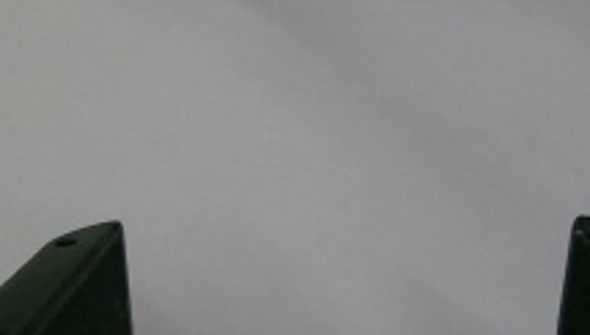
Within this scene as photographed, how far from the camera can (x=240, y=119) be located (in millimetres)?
190

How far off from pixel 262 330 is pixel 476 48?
0.539ft

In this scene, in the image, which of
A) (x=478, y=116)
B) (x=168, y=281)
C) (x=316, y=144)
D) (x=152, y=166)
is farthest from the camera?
(x=478, y=116)

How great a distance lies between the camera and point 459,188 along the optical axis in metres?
0.188

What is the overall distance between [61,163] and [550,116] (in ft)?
0.567

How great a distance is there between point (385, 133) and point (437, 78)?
4.4 cm

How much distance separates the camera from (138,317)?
135 millimetres

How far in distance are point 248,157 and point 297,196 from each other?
0.77 inches

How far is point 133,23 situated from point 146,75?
3.0 centimetres

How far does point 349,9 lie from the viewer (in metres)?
0.251

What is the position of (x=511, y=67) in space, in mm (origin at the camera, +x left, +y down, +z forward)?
(-88, -40, 246)

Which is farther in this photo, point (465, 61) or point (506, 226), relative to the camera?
point (465, 61)

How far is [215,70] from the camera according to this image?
20.5 cm

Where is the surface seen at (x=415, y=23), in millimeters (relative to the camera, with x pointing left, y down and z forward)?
(-51, -60, 255)

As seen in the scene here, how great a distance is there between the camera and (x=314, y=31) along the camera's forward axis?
0.234m

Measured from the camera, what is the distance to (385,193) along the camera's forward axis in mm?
180

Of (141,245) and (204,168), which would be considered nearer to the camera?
(141,245)

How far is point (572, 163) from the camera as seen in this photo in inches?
8.20

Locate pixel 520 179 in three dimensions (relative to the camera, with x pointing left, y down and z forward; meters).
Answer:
(-0.074, 0.004, 0.197)

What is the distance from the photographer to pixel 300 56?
221 mm

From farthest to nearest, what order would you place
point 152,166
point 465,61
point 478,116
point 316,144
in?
point 465,61 → point 478,116 → point 316,144 → point 152,166

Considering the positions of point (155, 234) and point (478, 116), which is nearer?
point (155, 234)
